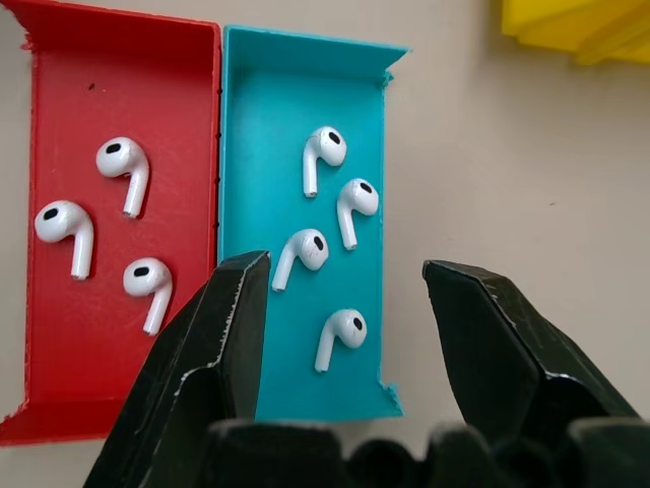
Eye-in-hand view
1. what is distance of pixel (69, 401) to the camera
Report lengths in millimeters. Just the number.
158
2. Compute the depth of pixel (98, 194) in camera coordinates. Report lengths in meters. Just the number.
0.161
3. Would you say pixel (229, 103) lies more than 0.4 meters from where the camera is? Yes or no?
no
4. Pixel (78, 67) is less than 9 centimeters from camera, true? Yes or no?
no
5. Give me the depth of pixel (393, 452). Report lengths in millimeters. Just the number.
58
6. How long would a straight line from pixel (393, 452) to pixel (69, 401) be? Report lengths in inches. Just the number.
6.0
